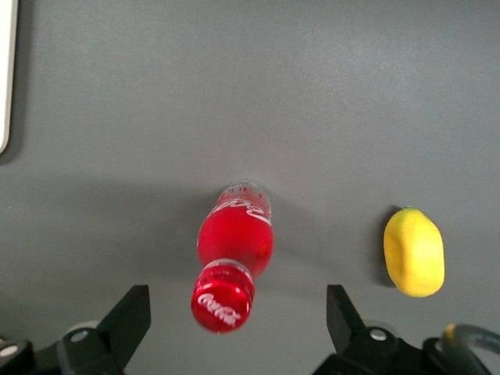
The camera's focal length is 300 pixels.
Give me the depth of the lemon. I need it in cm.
26.6

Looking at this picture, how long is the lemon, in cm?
8.2

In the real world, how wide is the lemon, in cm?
5.3

